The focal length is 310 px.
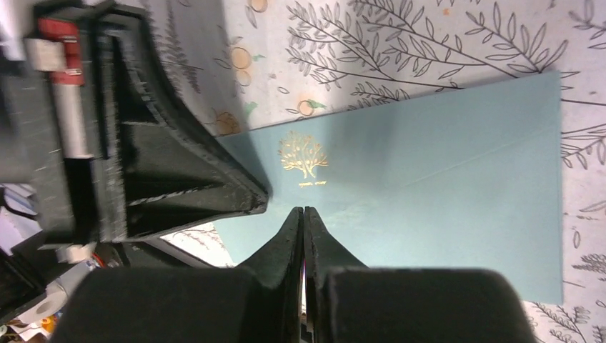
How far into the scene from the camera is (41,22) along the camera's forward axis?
93 millimetres

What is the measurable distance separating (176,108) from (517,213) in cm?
15.6

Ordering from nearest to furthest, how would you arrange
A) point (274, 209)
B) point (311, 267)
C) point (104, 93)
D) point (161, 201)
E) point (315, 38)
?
point (311, 267) → point (104, 93) → point (315, 38) → point (161, 201) → point (274, 209)

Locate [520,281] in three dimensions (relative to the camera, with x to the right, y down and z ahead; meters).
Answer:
(0.103, 0.051, 0.146)

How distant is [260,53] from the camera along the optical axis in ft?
0.494

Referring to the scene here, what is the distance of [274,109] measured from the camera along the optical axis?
6.44 inches

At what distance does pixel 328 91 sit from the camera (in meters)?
0.143

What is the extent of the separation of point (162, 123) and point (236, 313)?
0.118m

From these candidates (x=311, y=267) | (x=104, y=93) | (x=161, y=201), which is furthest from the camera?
(x=161, y=201)

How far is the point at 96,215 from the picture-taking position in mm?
138

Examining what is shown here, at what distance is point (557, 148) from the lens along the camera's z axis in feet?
0.366

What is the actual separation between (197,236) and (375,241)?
0.171 meters

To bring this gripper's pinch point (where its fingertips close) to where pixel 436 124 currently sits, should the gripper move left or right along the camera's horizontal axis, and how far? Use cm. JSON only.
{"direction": "right", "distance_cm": 5.5}

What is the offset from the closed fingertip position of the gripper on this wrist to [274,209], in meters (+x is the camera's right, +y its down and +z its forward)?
(-0.020, 0.005, 0.057)

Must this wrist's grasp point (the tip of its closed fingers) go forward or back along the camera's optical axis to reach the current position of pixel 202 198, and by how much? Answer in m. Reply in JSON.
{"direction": "forward", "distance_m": 0.021}

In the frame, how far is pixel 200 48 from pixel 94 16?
6.8 centimetres

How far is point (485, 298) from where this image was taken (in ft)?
0.102

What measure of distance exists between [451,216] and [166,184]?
14.1cm

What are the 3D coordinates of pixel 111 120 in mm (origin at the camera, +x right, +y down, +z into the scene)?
(-74, -21, 117)

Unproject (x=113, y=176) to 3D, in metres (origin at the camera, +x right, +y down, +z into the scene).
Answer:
(-0.081, 0.001, 0.129)

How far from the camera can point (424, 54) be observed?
0.384 feet

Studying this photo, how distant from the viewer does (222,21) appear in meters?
0.152

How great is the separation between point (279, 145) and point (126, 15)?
91 mm

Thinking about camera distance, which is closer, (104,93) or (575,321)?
(104,93)

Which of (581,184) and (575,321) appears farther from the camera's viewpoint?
(575,321)

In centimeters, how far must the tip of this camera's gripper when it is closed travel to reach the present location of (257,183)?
5.0

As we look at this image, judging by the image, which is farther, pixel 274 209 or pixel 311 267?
pixel 274 209
